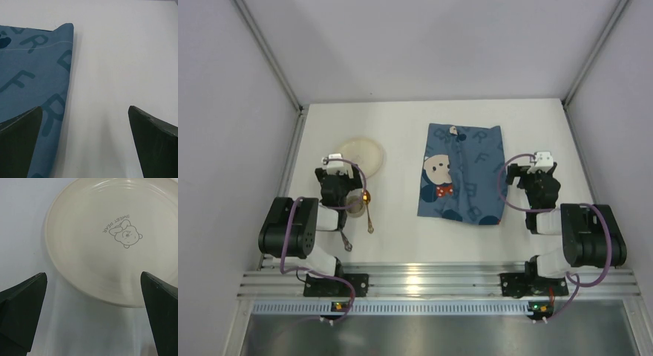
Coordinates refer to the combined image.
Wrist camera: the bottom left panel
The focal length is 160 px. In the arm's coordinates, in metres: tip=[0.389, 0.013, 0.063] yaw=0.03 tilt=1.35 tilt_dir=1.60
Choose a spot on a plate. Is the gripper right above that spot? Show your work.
Plate: at (127, 235)
Going straight down, the gripper lands at: (93, 290)
Gap right in the picture ≈ 0.045 m
Gap up in the picture ≈ 0.075 m
Picture right, in the arm's axes = (cos(yaw), sin(yaw)) = (cos(0.03), sin(0.03)) = (1.000, 0.030)
Picture up, in the arm's axes = (-sin(yaw), cos(yaw)) = (-0.030, 1.000)
Move = gap right × picture right + gap up × picture up = 0.045 × (1.000, 0.030) + 0.075 × (-0.030, 1.000) = (0.043, 0.076) m
Goal = tip + move = (0.389, 0.013) + (0.043, 0.076) = (0.432, 0.089) m
Distance to move = √(0.043² + 0.076²) = 0.087 m
Lined up (within 0.02 m)? 0.087 ≥ 0.02, so no
